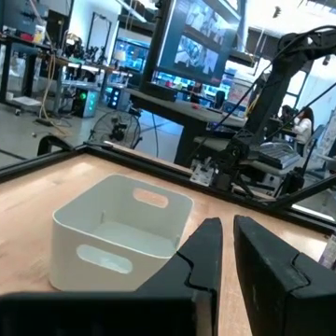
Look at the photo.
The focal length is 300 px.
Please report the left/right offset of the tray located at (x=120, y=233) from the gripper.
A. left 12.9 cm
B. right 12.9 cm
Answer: A
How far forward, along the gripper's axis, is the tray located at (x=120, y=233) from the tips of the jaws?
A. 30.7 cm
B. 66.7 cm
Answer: A
